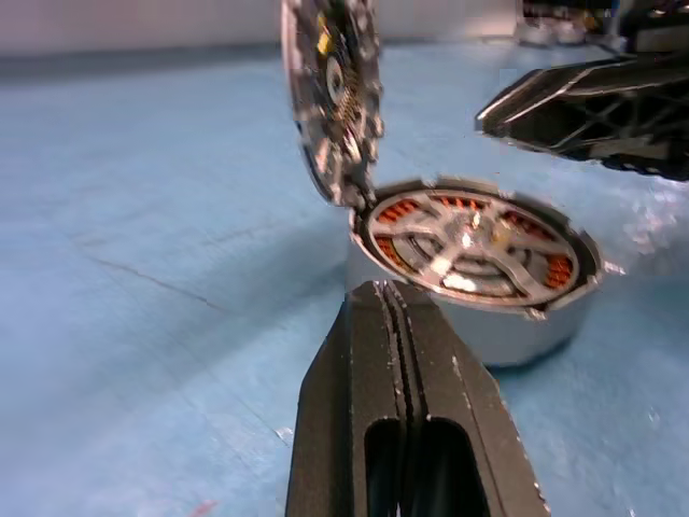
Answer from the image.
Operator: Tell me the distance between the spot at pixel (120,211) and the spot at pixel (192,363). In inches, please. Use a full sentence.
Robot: Measured point to point, the spot at pixel (120,211) and the spot at pixel (192,363) are 4.7 inches apart.
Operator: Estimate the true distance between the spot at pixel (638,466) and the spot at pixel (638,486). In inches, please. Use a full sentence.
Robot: A straight line from the spot at pixel (638,466) to the spot at pixel (638,486) would be 0.3 inches long.
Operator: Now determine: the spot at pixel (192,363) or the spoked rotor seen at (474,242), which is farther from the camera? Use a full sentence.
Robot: Of the spot at pixel (192,363) and the spoked rotor seen at (474,242), the more remote from the camera is the spoked rotor seen at (474,242).
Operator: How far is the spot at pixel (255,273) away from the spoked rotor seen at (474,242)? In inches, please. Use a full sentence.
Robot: The 3D distance between the spot at pixel (255,273) and the spoked rotor seen at (474,242) comes to 3.6 inches.
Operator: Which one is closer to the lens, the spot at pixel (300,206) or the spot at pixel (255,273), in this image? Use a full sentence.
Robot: The nearer to the camera, of the spot at pixel (300,206) and the spot at pixel (255,273), is the spot at pixel (255,273).
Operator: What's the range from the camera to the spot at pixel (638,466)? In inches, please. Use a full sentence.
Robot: From where the picture was taken, the spot at pixel (638,466) is about 4.8 inches away.
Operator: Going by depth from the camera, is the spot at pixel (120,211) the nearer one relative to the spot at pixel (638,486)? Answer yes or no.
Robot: no
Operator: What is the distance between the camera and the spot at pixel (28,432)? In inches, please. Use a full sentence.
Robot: In camera coordinates, the spot at pixel (28,432) has a depth of 4.7 inches.
